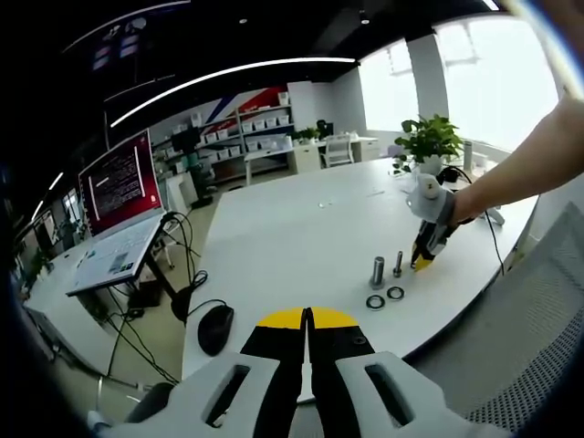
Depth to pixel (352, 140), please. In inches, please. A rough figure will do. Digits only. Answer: 123
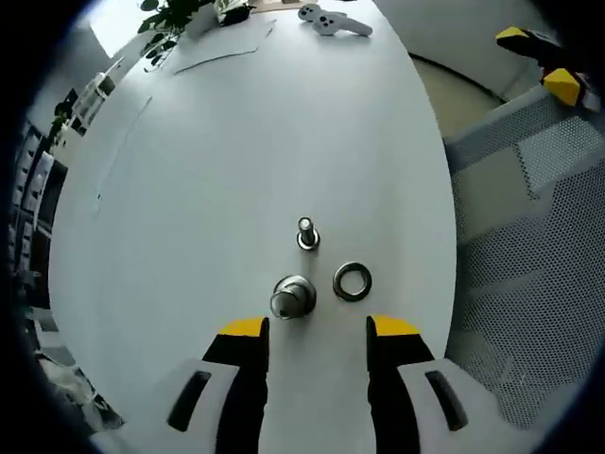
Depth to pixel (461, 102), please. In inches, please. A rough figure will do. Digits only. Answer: 48
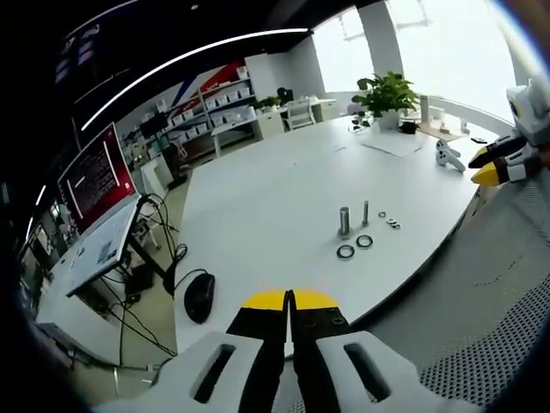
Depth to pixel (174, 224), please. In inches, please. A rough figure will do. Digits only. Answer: 87
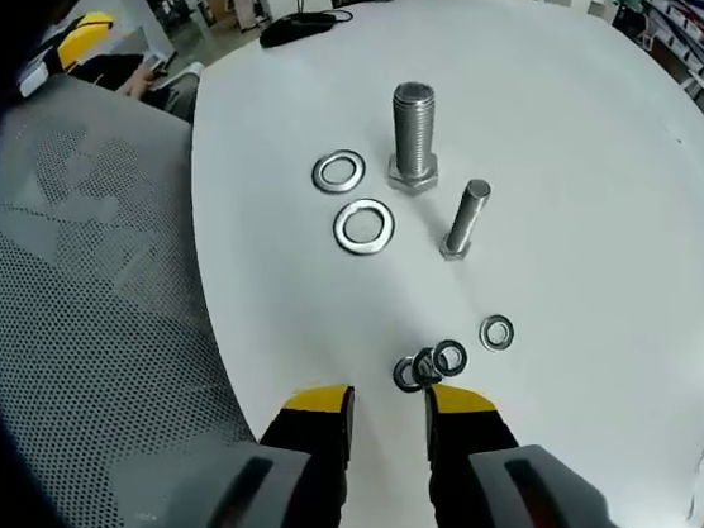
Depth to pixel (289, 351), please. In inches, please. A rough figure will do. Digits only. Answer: 6
